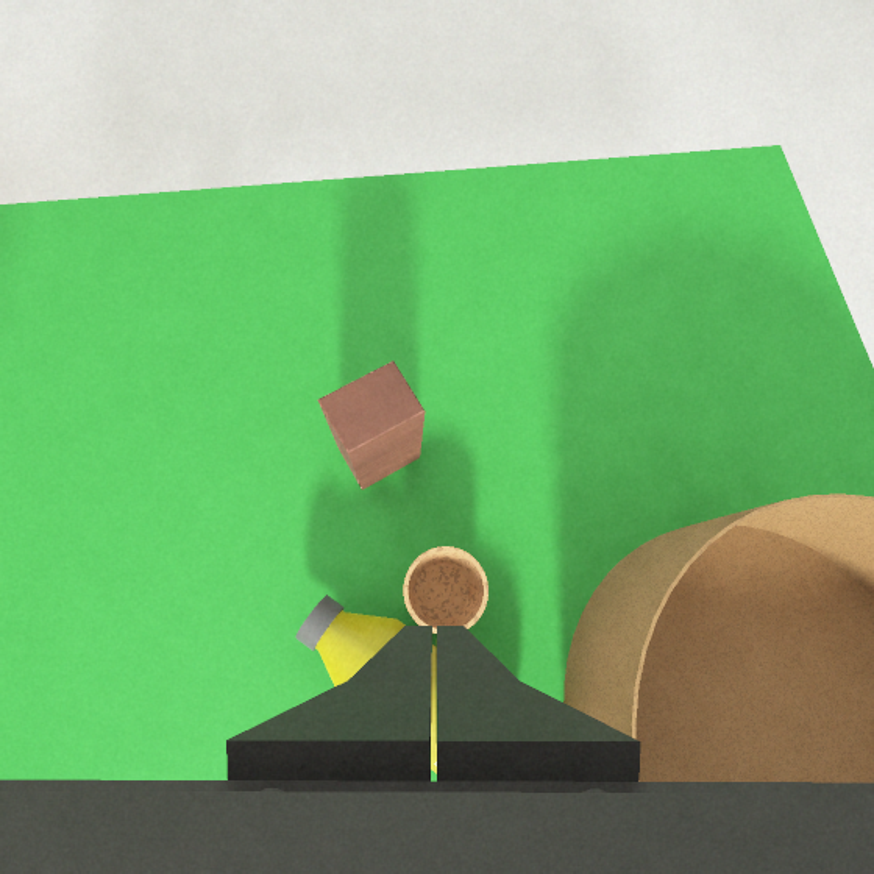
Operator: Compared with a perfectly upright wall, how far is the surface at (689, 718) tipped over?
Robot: 90 degrees
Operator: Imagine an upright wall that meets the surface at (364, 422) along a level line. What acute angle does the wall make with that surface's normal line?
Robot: 0 degrees
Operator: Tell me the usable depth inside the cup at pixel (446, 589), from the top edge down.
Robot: 3.4 cm
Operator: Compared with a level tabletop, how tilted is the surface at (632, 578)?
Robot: 90 degrees
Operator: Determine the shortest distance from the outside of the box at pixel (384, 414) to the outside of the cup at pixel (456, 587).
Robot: 6.1 cm
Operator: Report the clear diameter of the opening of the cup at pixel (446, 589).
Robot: 4.5 cm
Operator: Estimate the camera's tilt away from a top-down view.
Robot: 17 degrees
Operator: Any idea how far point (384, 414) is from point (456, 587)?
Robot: 13.6 cm
